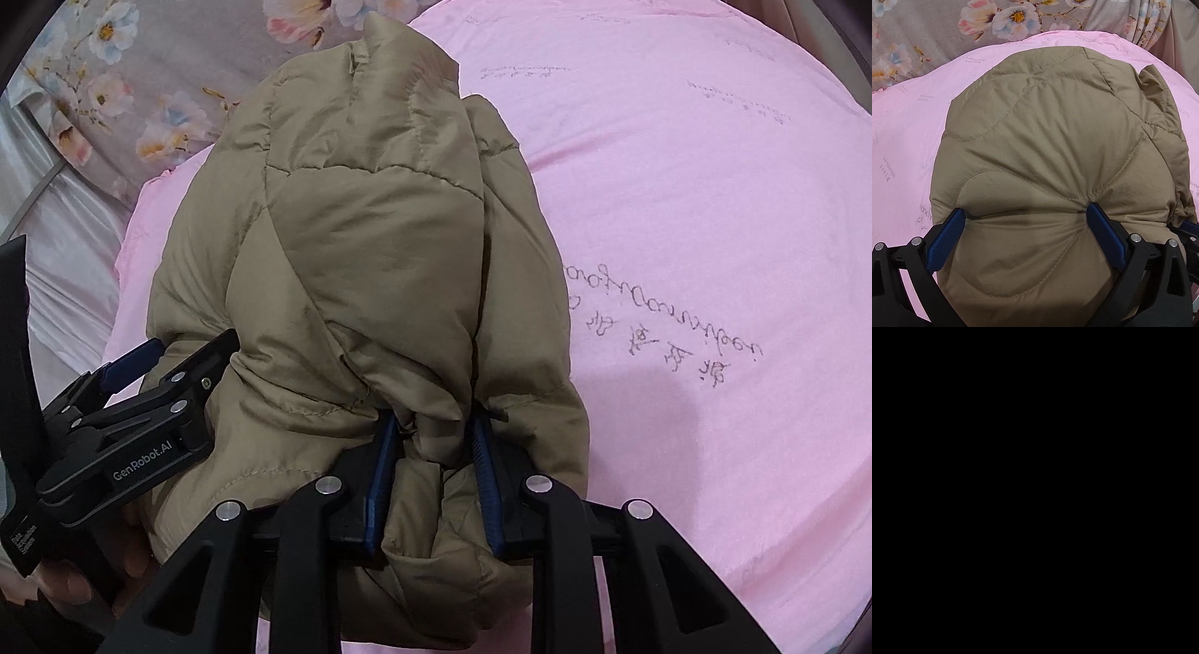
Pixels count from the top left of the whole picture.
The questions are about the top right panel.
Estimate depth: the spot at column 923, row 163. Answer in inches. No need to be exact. Maybe 9 inches.
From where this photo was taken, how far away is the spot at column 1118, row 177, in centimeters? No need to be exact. About 10 centimeters.
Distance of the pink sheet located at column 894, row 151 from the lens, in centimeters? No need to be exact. The depth is 25 centimeters.
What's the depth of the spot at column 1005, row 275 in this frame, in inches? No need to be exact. Somewhere near 3 inches.
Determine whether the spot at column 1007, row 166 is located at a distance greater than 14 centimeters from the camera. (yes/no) No
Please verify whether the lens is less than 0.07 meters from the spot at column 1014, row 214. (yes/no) No
